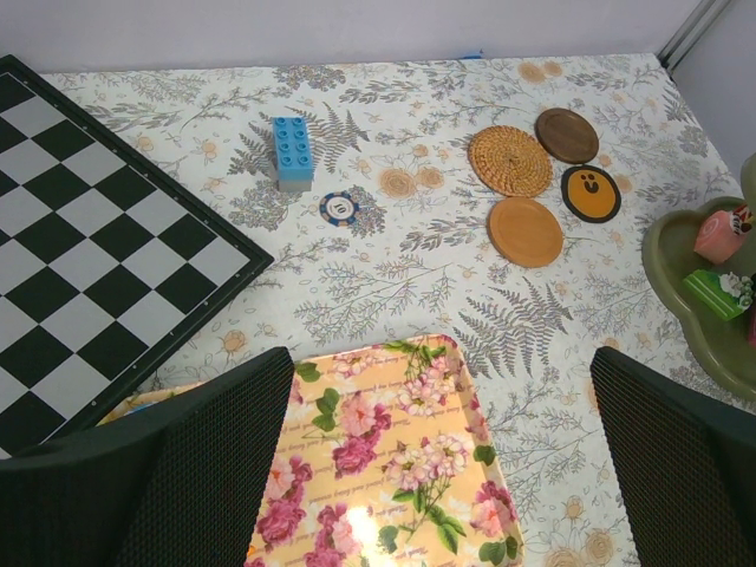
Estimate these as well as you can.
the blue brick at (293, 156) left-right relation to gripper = Left.
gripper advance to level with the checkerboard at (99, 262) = 19.9 cm.
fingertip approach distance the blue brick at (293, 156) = 32.9 cm.
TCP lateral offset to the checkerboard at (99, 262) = 28.6 cm to the left.
